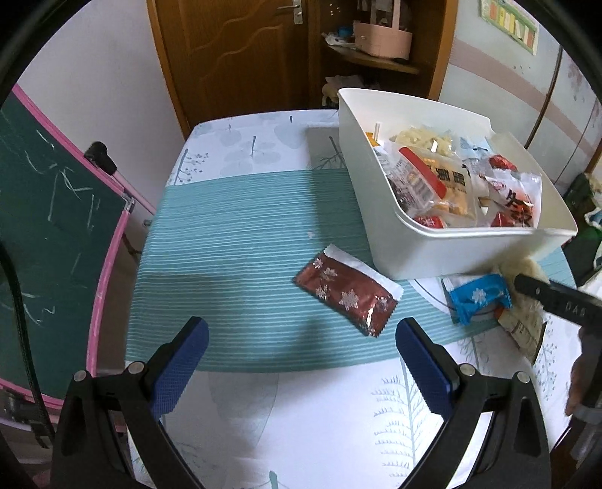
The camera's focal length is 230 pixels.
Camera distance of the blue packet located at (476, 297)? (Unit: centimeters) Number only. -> 16.5
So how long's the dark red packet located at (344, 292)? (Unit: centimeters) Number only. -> 8.4
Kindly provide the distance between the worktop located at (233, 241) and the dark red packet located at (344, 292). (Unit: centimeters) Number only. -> 12.0
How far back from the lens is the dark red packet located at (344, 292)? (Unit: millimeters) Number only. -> 182
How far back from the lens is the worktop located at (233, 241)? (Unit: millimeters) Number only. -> 227
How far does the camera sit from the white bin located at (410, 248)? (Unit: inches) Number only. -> 5.7
